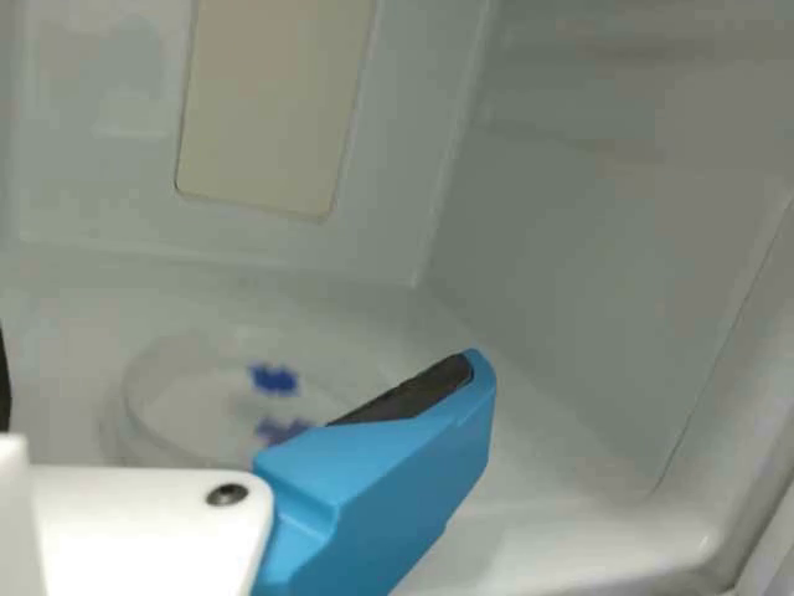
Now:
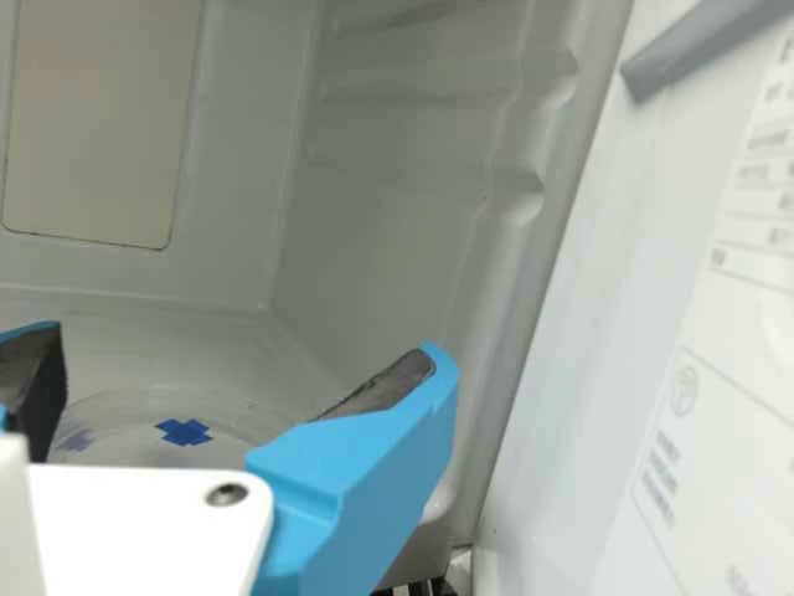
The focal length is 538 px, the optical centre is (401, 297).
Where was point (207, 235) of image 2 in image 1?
[365, 204]
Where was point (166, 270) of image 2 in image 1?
[323, 239]
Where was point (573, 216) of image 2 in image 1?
out of view
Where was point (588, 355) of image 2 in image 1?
out of view
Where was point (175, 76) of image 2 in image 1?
[348, 31]
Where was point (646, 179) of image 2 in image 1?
out of view
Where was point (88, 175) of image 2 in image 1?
[258, 139]
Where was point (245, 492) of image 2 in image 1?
on the gripper
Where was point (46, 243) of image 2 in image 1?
[214, 209]
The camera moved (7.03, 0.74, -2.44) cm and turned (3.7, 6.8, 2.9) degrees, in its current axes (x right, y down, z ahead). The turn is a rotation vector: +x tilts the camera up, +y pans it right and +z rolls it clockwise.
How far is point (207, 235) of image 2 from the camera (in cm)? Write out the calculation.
In image 1: (365, 204)
Lens distortion: small
Corrected for the turn = (365, 204) rotated by (-3.7, -6.8, -2.9) degrees = (297, 242)
Parallax in x = 297 - 207 = 90 px
Pixels from centre = 297 - 401 = -104 px
Depth = (focal length * move right - pixels from centre * move ahead) / parallax = (538 * 7.03 - (-104) * (-2.44)) / 90 = (3782.14 - 253.76) / 90 = 3528.38 / 90 = 39.2 cm
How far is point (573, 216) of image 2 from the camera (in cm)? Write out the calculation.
In image 1: out of view, so can't triangulate
Estimated depth ~ 17.9 cm
